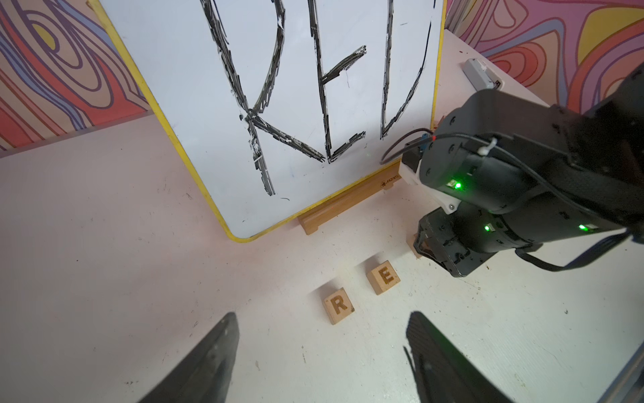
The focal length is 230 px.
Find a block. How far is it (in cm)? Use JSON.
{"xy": [383, 277], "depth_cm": 31.1}
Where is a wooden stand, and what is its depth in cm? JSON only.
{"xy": [383, 179], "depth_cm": 34.9}
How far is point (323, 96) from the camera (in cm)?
25.6
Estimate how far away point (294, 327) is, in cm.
29.6
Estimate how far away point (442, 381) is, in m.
0.071
